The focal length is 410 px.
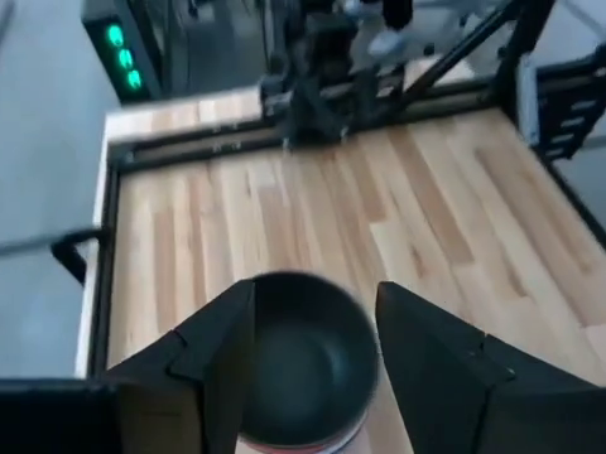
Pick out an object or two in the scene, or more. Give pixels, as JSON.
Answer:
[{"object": "black bowl", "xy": [306, 353]}]

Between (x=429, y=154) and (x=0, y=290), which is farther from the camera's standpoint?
(x=0, y=290)

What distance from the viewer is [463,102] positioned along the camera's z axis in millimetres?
797

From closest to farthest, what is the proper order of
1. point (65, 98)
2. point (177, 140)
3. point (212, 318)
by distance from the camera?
point (212, 318), point (177, 140), point (65, 98)

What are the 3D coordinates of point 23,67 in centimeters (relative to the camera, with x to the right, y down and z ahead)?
(-186.7, -106.6, 263.4)

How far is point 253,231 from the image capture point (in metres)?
0.663

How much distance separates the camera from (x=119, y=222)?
685mm

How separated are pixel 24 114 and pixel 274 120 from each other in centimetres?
228.1

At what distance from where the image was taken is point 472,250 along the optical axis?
625 mm

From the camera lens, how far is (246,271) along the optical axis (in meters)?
0.620

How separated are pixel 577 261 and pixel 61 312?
1668 mm

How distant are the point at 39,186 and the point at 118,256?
1685mm

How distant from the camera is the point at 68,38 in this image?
110.53 inches

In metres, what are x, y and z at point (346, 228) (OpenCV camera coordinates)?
(0.069, 0.003, 0.658)

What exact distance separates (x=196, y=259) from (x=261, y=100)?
0.304m

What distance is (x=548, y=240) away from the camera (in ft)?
2.065

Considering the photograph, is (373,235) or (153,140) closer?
(373,235)

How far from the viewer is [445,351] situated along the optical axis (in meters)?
0.071
